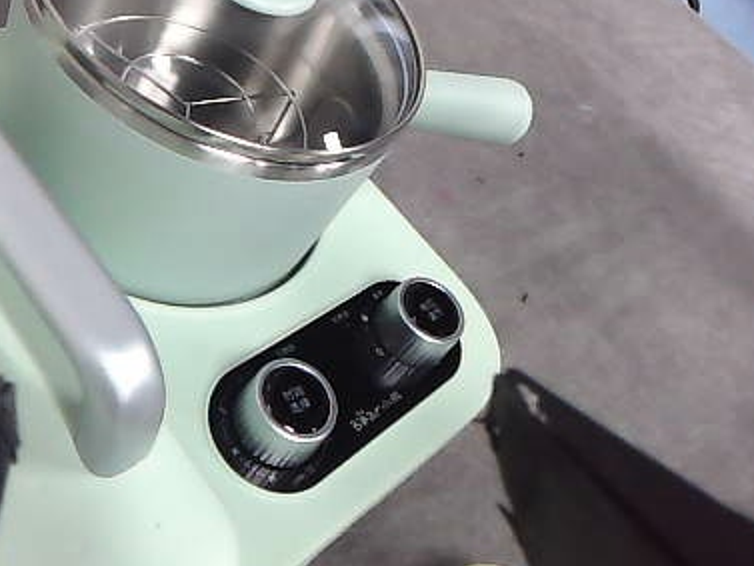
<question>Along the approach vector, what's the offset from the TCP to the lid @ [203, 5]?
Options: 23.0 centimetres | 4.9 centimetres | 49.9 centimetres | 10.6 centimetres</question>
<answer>23.0 centimetres</answer>
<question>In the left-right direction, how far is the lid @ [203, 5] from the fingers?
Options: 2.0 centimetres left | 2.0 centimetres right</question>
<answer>2.0 centimetres left</answer>
